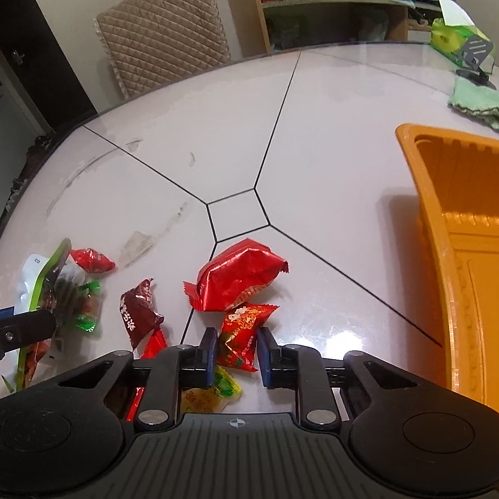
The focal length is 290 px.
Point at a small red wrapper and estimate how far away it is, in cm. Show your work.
Pixel: (247, 267)
Edge pixels: (192, 306), (270, 250)
Apparent span = √((270 − 192)² + (306 − 250)²) = 96 px
Physical span ≈ 5.8 cm
Distance from the camera = focal length × physical span / apparent span = 290 × 5.8 / 96 = 17.5 cm
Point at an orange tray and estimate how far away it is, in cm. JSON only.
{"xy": [479, 203], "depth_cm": 17.3}
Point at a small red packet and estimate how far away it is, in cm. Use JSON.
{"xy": [91, 260], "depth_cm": 22.3}
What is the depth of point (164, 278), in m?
0.223
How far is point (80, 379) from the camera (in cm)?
7.1
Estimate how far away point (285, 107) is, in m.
0.315
